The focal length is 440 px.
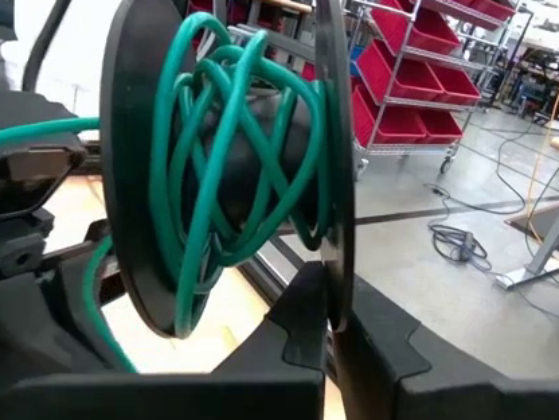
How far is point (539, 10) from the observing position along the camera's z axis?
4985 mm

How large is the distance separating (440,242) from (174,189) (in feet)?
8.526

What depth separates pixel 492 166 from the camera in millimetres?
4252

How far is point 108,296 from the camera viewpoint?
0.260m

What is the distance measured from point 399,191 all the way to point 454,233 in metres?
0.562

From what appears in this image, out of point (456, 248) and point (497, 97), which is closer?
point (456, 248)

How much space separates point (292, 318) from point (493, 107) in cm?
663.9

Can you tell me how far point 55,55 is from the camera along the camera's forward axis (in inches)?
62.50

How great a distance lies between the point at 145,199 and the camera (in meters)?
0.099

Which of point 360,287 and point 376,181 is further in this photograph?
point 376,181

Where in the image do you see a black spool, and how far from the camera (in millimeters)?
(246, 172), 105 millimeters

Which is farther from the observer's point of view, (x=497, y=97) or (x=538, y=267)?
(x=497, y=97)

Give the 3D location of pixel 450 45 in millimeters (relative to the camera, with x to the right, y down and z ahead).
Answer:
(1192, -1144, 2972)

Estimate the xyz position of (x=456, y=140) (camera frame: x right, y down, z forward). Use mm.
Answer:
(1490, -583, 3613)

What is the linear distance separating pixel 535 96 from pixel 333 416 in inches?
247.41

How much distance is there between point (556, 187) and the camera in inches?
147.89

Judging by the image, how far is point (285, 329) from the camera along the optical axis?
0.229 feet

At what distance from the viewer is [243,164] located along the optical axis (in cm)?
10.5
